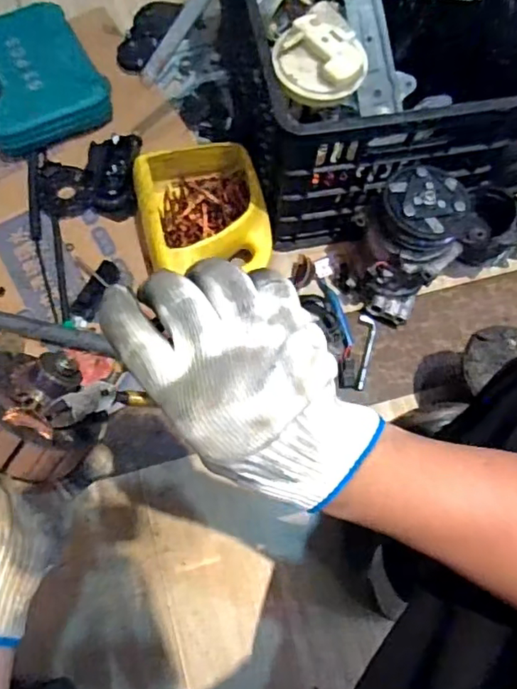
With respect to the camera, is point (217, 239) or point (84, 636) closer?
point (84, 636)

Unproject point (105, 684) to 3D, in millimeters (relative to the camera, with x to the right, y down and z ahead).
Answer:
(-193, 428, 699)

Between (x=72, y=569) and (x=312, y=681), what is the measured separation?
0.343 meters

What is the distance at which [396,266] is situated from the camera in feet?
2.618

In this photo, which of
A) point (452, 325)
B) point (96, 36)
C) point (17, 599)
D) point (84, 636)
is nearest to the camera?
point (17, 599)

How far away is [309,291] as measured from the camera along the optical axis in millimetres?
905

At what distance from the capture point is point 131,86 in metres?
1.020

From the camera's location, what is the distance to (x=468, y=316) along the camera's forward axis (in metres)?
0.906

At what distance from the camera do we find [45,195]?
0.940 meters

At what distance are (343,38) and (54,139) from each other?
0.491 m

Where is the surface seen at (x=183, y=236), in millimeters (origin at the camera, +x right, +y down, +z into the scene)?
(-117, -169, 891)

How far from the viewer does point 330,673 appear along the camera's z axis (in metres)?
0.724

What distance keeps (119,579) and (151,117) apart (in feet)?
2.474

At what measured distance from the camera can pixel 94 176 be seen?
35.46 inches

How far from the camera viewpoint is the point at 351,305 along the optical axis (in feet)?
2.955

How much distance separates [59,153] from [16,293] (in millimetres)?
256

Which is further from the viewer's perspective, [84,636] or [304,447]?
[84,636]

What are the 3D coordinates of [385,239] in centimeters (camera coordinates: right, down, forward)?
(17.3, -14.3, 78.0)

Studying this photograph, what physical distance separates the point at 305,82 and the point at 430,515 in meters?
0.614

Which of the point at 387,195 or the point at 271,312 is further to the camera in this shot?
the point at 387,195

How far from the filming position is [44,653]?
0.689m

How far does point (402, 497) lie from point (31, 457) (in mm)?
198

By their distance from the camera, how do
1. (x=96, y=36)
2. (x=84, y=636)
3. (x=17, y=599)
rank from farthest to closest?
(x=96, y=36), (x=84, y=636), (x=17, y=599)
